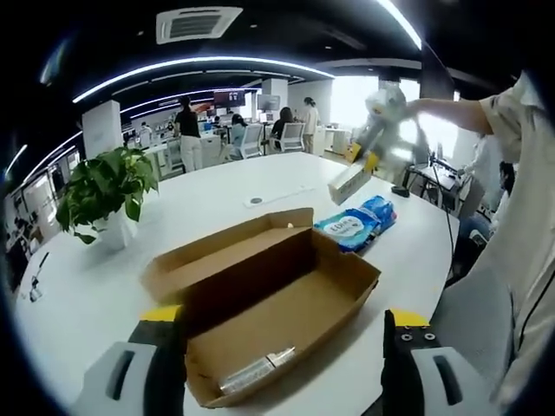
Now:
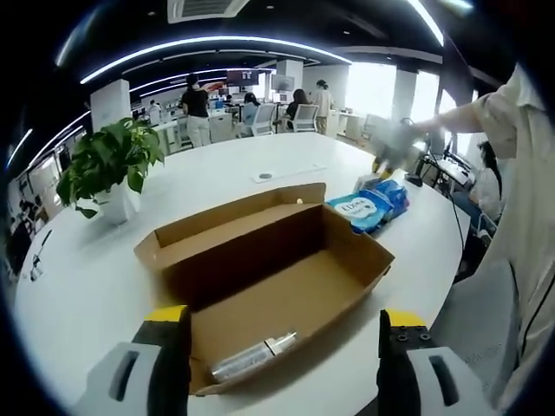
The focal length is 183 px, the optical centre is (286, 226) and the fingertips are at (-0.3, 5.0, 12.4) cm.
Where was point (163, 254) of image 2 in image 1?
[165, 281]
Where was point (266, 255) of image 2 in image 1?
[262, 278]
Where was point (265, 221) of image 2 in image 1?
[259, 247]
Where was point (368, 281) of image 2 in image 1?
[358, 295]
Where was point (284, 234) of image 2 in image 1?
[278, 258]
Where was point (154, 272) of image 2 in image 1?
[159, 299]
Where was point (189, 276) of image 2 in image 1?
[192, 301]
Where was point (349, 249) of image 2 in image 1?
[338, 267]
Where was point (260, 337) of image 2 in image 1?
[262, 353]
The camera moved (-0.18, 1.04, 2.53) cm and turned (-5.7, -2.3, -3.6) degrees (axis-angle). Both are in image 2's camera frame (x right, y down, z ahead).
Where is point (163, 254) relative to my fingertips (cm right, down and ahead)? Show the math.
Match in image 1: (165, 281)
Lens distortion: too large to triangulate
Depth ≈ 25.3 cm
Right of the camera ≈ -20.5 cm
Down from the camera ≈ 4.6 cm
Offset = (right, down, depth) - fingertips = (-20.5, 4.6, 25.3) - (-0.3, 5.0, 12.4) = (-20.2, -0.4, 12.9) cm
Would closing now pinch that exact spot? no
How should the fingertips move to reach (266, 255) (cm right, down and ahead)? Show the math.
Match in image 1: (262, 278)
Lens distortion: small
Without the rotation = (262, 278) rotated by (5.7, 2.3, 3.6) degrees = (267, 257)
Disparity in y = 257 - 255 = 2 px, too small to triangulate
Depth ≈ 28.8 cm
Right of the camera = (x - centre x) * depth / focal length = (266 - 286) * 28.8 / 183 = -3.1 cm
Down from the camera = (y - centre y) * depth / focal length = (255 - 226) * 28.8 / 183 = 4.6 cm
Offset = (right, down, depth) - fingertips = (-3.1, 4.6, 28.8) - (-0.3, 5.0, 12.4) = (-2.8, -0.4, 16.4) cm
Would closing now pinch that exact spot? no
